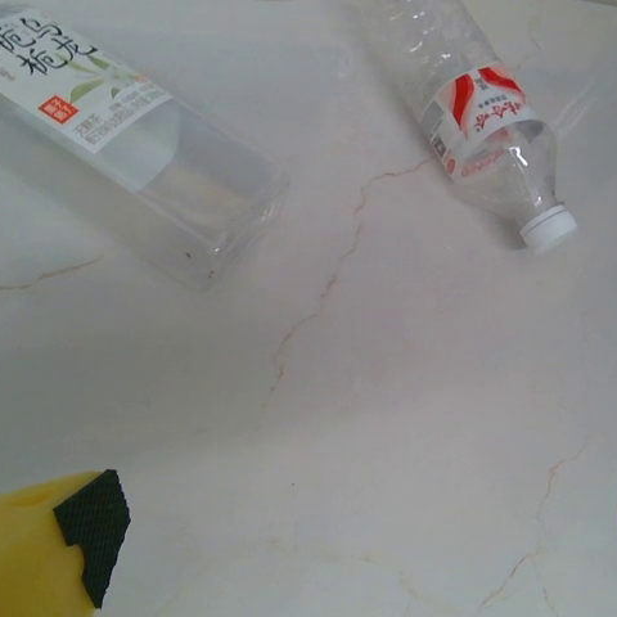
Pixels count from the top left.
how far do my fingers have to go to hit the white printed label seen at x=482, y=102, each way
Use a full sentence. For the jaws to reach the white printed label seen at x=482, y=102, they need to travel 7.1cm to the right, 5.2cm up and 26.5cm forward.
